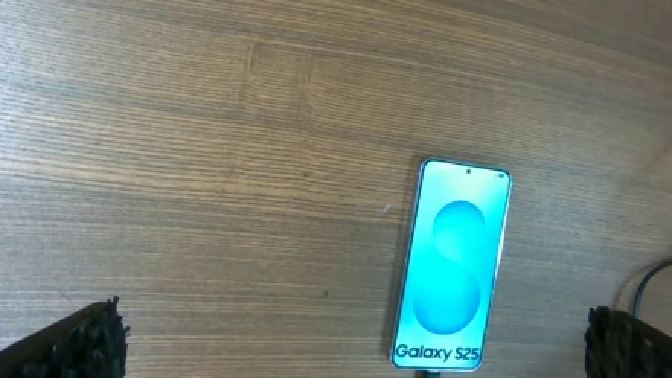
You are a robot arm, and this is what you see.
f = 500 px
### How much distance separates the camera from the spot at pixel 128,284 (m)? Answer in JSON.
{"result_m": 0.304}

### How much distance separates the camera from the spot at pixel 503,80 (m)? Answer in JSON.
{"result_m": 0.347}

### How much distance separates the camera from the spot at pixel 32,46 (m)? Answer in JSON.
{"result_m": 0.278}

